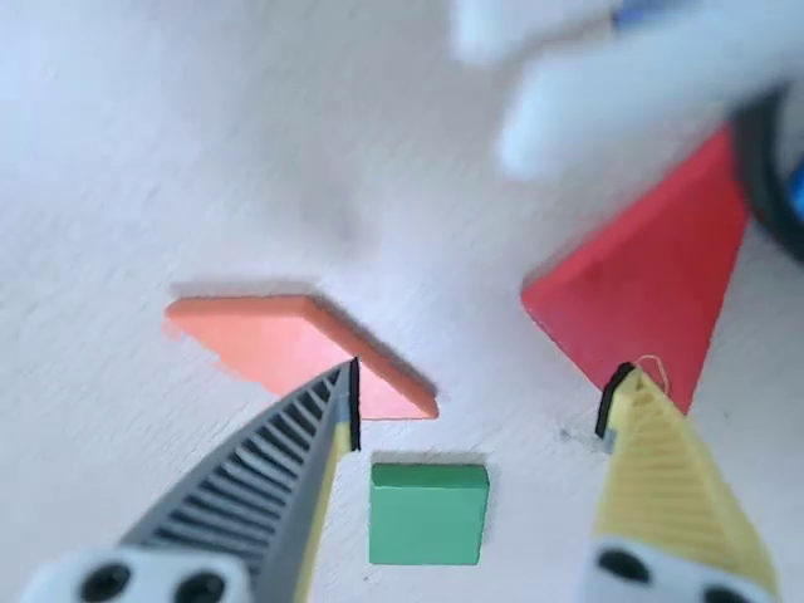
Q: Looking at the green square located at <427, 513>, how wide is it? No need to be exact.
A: I'd estimate 3 centimeters.
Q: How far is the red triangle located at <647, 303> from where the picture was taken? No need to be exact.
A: Looks like 14 centimeters.
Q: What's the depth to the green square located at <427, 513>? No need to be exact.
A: It's about 16 centimeters away.
